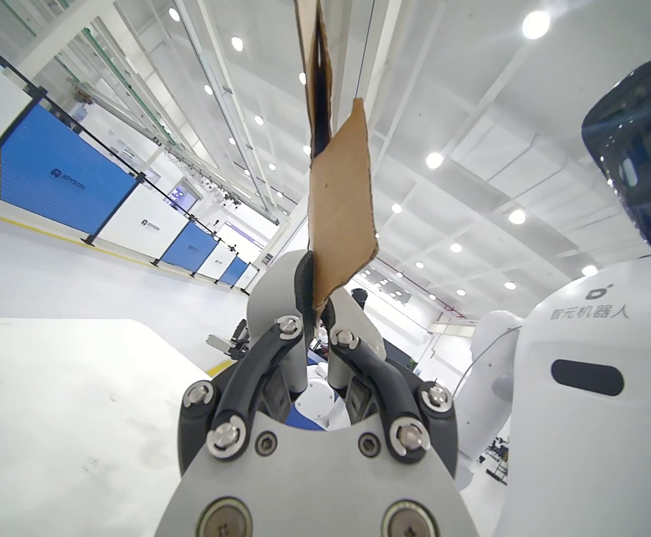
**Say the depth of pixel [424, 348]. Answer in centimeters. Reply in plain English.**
The picture puts pixel [424, 348] at a depth of 647 cm.

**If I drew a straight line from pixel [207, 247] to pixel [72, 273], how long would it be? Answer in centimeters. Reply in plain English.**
The 3D distance between pixel [207, 247] and pixel [72, 273] comes to 310 cm.

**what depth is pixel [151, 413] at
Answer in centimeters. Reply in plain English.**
The estimated depth of pixel [151, 413] from the camera is 43 cm.

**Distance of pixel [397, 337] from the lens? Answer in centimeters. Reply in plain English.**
The camera sees pixel [397, 337] at a depth of 654 cm.

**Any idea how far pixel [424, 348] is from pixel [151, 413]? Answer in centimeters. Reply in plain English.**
Pixel [424, 348] and pixel [151, 413] sit about 704 cm from each other.

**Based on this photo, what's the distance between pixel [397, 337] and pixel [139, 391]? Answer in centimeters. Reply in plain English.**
The estimated distance from pixel [139, 391] to pixel [397, 337] is 675 cm.

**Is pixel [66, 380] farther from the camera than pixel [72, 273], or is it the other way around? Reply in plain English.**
Of pixel [66, 380] and pixel [72, 273], the more remote from the camera is pixel [72, 273].

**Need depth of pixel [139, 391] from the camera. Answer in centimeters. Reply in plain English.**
The camera is separated from pixel [139, 391] by 46 cm.

